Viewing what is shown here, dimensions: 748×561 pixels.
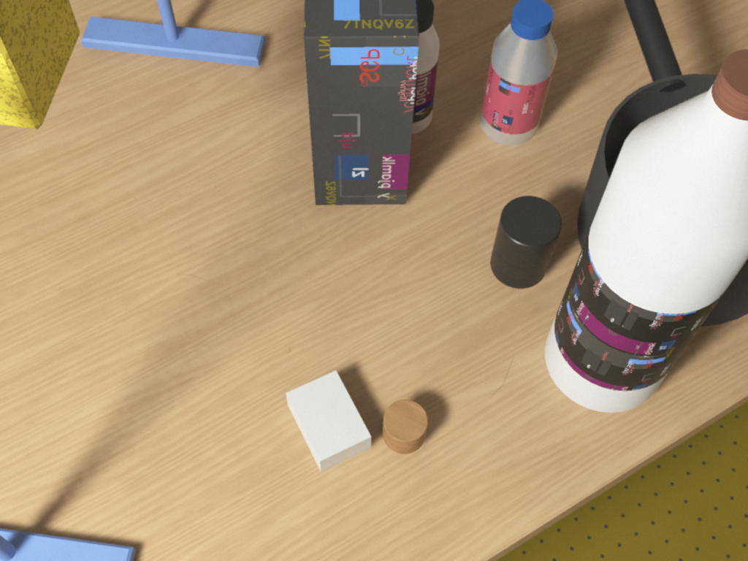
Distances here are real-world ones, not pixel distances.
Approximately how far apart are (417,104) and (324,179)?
10.5 cm

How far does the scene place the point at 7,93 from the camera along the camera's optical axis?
483mm

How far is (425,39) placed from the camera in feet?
2.37

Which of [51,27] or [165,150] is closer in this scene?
[51,27]

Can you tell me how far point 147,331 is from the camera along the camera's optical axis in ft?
2.34

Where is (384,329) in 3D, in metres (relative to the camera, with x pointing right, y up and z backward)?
(0.008, -0.037, -0.718)

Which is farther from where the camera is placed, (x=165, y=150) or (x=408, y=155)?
(x=165, y=150)

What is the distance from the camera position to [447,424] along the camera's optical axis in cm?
68.1

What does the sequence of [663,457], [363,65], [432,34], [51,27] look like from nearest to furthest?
[51,27], [363,65], [432,34], [663,457]

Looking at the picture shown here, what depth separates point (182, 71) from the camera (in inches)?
33.08

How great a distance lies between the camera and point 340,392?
2.190ft

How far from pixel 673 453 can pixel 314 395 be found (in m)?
0.98

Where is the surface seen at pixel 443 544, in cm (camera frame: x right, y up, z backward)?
(4.7, -17.8, -63.9)

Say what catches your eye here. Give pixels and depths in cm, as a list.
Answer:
- cylinder (405, 426): 65.2 cm

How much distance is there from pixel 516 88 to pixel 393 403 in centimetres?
26.9

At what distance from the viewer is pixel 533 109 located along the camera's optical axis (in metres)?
0.77

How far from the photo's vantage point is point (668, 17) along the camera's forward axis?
2.892 ft

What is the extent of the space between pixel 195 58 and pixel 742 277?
0.49m
